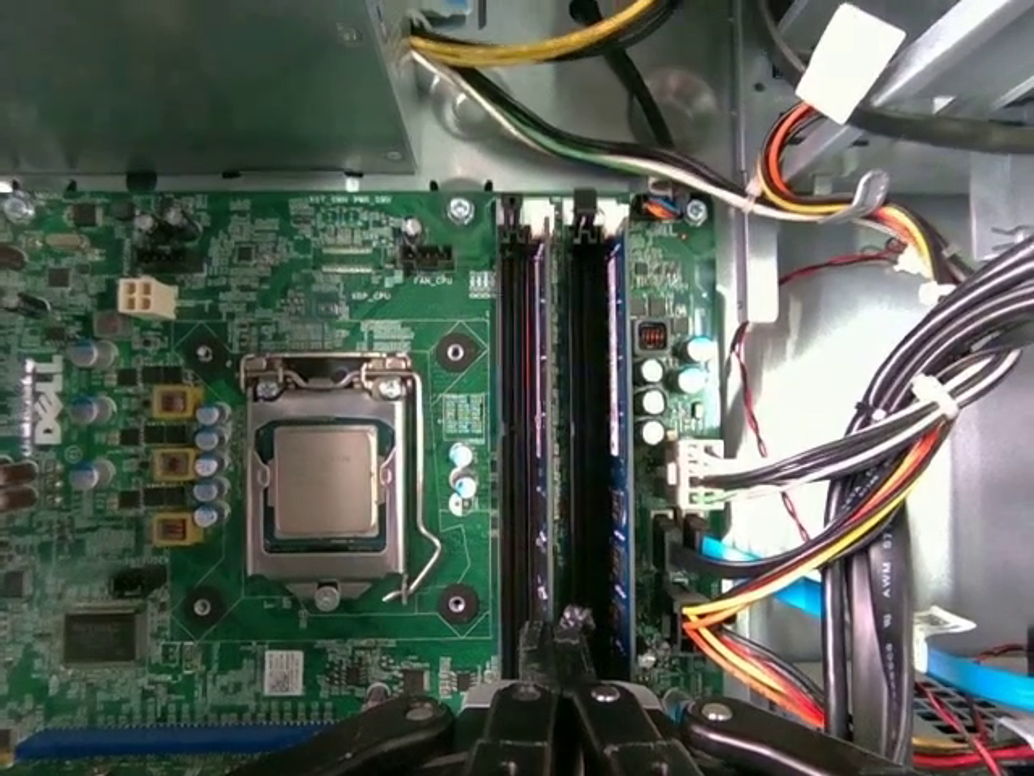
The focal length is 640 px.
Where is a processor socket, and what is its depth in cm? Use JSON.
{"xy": [323, 480], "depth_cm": 18.6}
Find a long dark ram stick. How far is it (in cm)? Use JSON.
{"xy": [598, 403], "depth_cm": 18.6}
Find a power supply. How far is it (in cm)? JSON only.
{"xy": [194, 73], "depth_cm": 14.4}
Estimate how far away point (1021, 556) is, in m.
0.218
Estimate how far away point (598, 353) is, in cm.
18.7
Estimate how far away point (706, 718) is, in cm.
10.4
